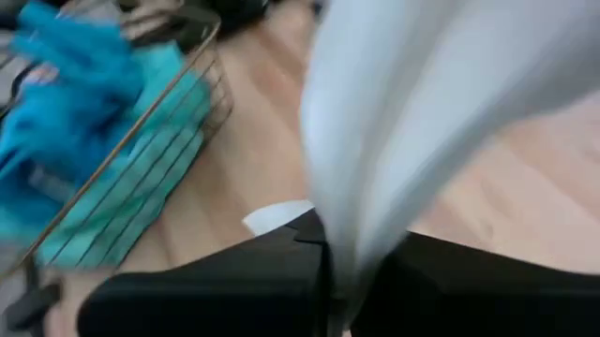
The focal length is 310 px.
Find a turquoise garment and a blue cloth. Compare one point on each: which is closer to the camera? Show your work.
Turquoise garment: pixel (98, 247), depth ≈ 28.3 cm
Blue cloth: pixel (63, 129), depth ≈ 23.7 cm
Compare the depths: 23.7 < 28.3
Closer: blue cloth
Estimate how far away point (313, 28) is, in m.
0.463
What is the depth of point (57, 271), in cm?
34.2
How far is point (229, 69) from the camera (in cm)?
45.2
